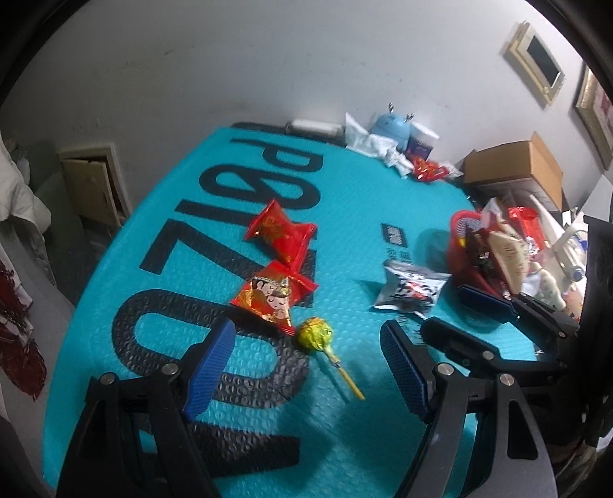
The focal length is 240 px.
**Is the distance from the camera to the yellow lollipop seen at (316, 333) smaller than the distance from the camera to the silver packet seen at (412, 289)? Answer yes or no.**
yes

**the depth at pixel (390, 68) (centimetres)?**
Close to 36.9 centimetres.

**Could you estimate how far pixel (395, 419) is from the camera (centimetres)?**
About 15.6 centimetres.

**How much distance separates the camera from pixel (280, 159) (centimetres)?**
Estimated at 36.6 centimetres.

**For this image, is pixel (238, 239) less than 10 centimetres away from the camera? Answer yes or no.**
no

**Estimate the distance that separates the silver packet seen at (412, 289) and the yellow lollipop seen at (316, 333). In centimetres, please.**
Just about 10.3 centimetres.

